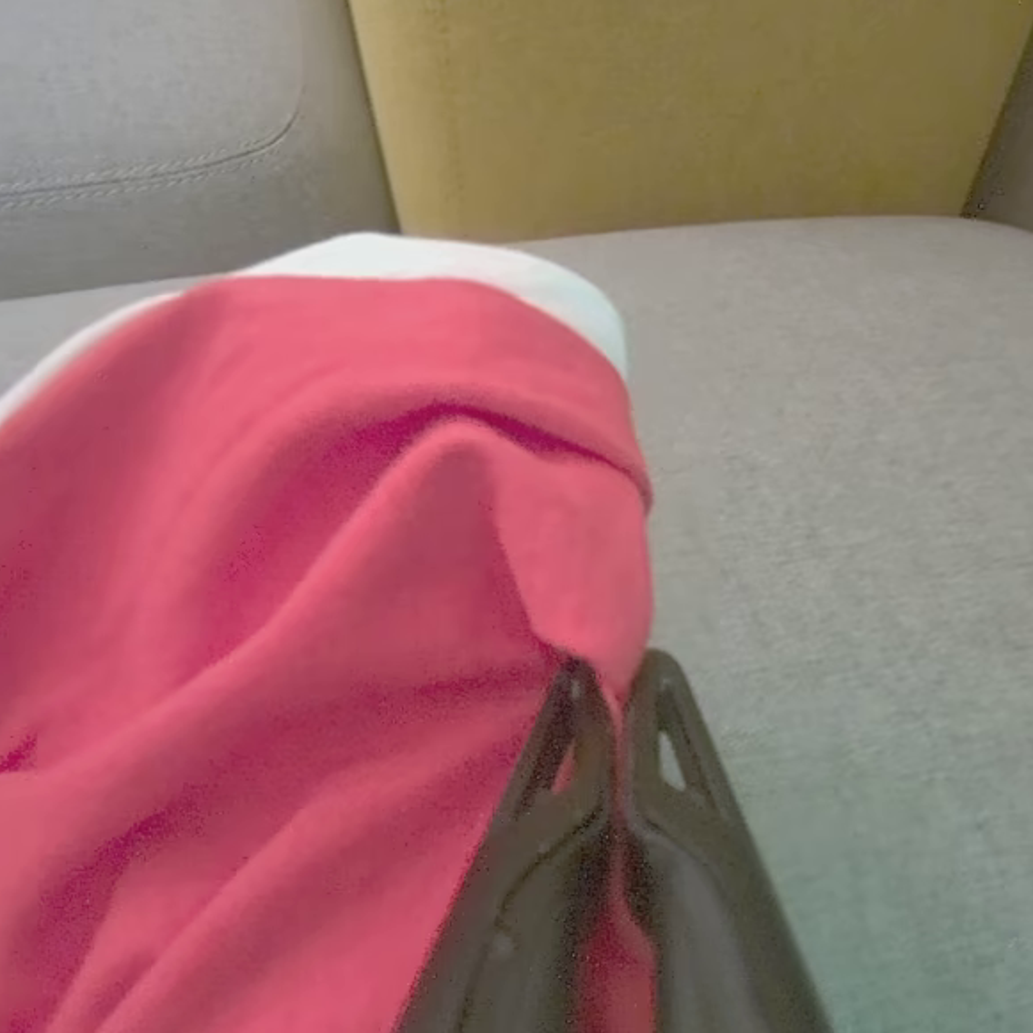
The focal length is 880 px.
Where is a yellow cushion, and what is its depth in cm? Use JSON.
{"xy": [656, 61], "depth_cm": 35.7}
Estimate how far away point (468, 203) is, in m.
0.406
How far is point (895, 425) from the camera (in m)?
0.266
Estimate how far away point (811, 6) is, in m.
0.354
